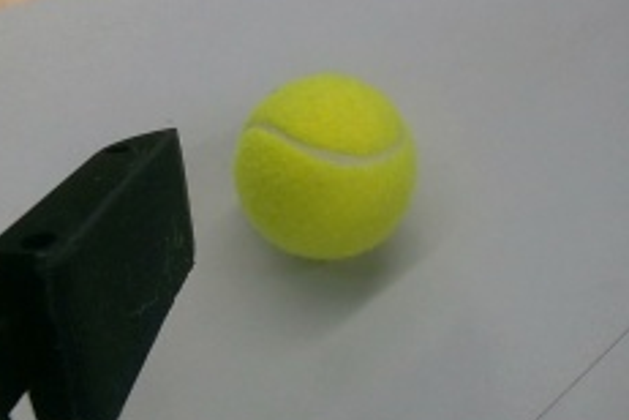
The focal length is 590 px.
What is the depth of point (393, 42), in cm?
30.4
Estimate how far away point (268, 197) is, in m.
0.194
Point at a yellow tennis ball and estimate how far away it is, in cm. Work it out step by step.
Position in the image: (328, 165)
Endpoints: (325, 75), (325, 260)
Span in pixels = 260 - 75 = 185 px
Physical span: about 6.3 cm
Depth = focal length * physical span / span in pixels = 590 * 6.3 / 185 = 20.1 cm
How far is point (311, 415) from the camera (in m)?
0.201
